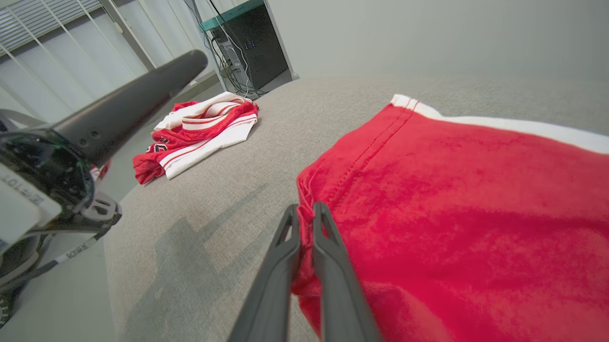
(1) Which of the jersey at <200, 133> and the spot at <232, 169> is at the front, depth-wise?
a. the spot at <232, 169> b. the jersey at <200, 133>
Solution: a. the spot at <232, 169>
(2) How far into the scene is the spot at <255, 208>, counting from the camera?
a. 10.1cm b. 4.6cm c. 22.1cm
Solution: c. 22.1cm
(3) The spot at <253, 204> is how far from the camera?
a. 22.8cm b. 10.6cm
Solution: a. 22.8cm
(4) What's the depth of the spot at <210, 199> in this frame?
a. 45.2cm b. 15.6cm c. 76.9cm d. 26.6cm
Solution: d. 26.6cm
